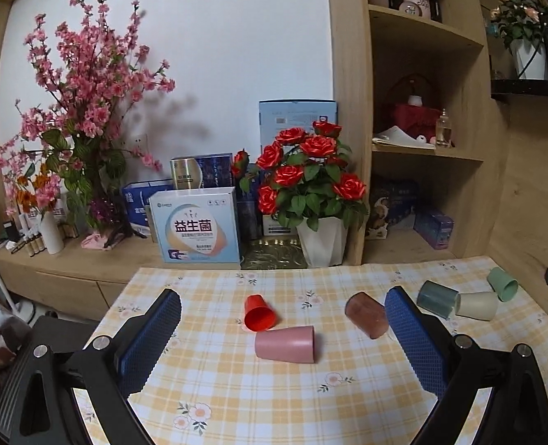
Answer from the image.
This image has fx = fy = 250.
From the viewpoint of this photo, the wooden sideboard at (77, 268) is 77 centimetres away.
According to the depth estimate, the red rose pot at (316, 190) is 58 centimetres from the camera.
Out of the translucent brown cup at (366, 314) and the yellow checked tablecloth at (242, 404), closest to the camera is the yellow checked tablecloth.
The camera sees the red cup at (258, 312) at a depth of 52 centimetres.
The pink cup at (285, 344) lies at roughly 41 centimetres from the camera.
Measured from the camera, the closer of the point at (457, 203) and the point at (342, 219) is the point at (342, 219).
